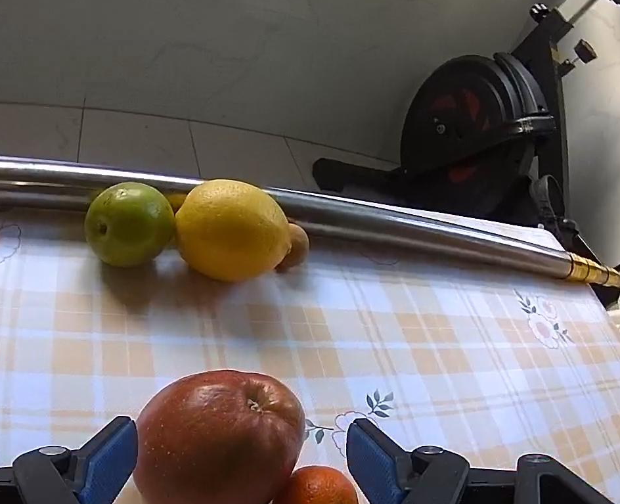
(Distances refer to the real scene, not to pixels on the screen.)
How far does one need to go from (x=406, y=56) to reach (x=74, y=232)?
1323mm

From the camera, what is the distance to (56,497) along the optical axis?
2.79 inches

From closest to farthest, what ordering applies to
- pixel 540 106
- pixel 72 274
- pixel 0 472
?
pixel 0 472, pixel 72 274, pixel 540 106

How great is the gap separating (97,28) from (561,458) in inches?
49.78

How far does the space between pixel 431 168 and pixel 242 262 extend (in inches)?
43.96

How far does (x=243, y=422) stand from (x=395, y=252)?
9.58 inches

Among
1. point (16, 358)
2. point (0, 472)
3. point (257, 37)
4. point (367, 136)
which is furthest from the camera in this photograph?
point (367, 136)

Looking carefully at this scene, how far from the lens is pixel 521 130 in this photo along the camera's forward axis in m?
1.029

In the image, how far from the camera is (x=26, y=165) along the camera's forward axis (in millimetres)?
248

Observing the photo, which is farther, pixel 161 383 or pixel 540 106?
pixel 540 106

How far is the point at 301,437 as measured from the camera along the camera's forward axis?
0.178 meters

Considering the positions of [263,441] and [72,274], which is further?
[72,274]

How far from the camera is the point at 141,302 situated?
0.810ft

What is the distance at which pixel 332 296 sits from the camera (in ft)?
1.023

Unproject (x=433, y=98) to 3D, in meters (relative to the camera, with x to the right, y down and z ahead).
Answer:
(0.354, -0.433, 1.308)

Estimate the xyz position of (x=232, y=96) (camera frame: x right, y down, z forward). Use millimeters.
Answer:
(-207, -445, 1338)

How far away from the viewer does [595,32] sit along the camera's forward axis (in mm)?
1133

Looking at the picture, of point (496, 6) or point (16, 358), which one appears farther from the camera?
point (496, 6)

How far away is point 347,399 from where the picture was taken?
0.848 feet

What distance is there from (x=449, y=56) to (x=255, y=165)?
0.705 m

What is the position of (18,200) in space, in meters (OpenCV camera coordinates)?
(-0.166, -0.034, 0.247)

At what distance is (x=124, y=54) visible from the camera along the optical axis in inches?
45.14

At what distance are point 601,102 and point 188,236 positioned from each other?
4.314ft
